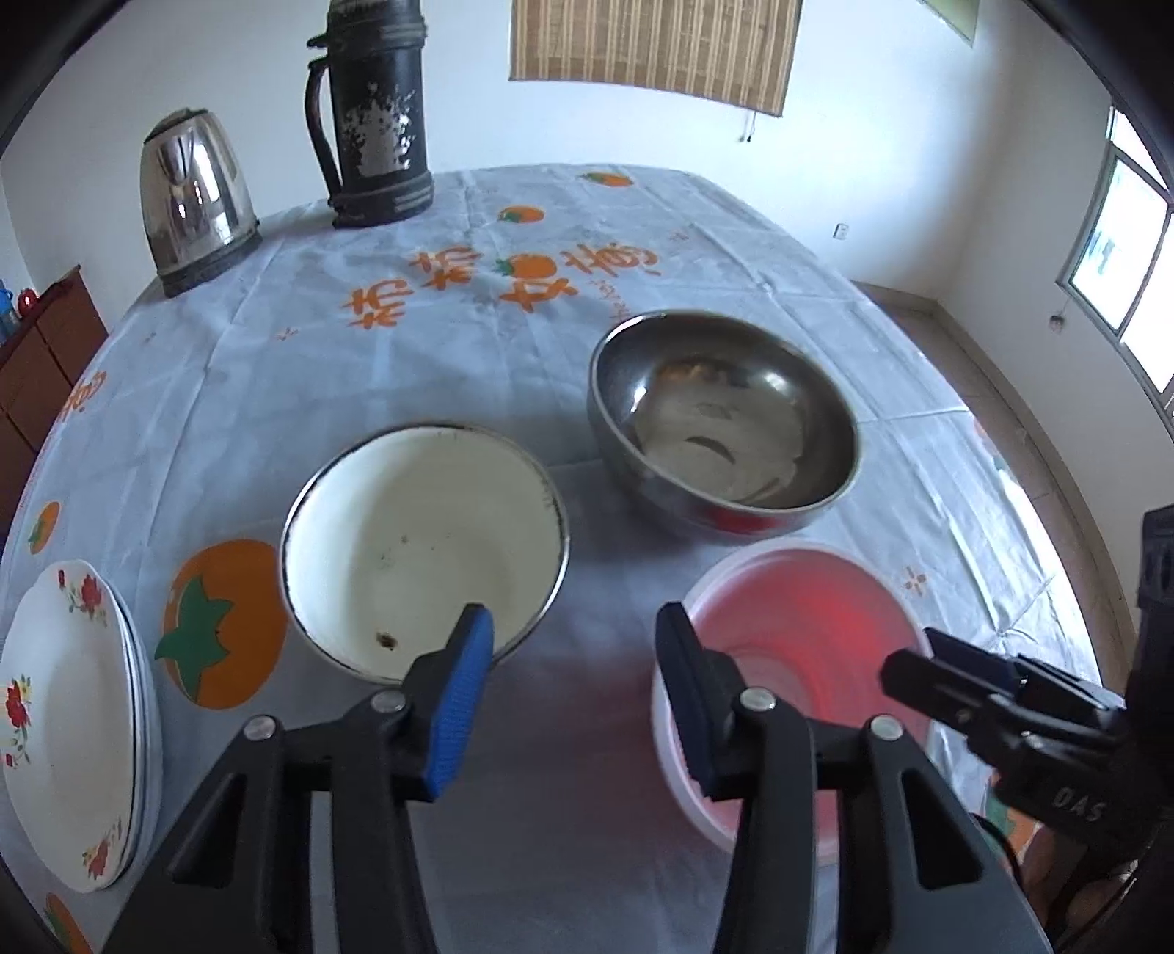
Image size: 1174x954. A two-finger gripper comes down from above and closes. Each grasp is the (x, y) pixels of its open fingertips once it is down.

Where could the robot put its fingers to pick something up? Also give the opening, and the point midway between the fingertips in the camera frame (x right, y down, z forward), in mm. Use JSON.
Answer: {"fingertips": [[274, 550], [389, 586]], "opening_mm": 63, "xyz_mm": [-104, 28, 167]}

